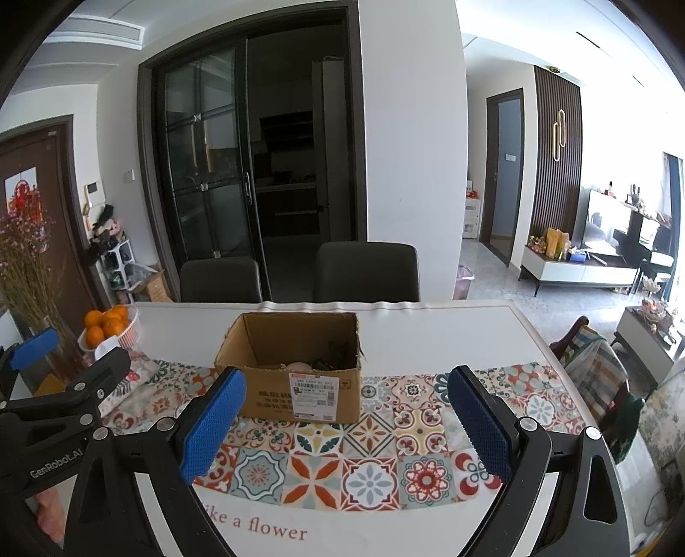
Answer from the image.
Along the optical axis, the point at (256, 268) is offset behind the point at (488, 433) by 30.9 inches.
Of the point at (395, 109) and the point at (210, 489), the camera is farther from the point at (395, 109).
Judging by eye, the point at (481, 281) is 96.2 inches from the camera.
Relative to the camera, the point at (444, 143) sits at a depth of 49.0 inches.
The distance from the camera to the point at (474, 178) is 126.2 inches.
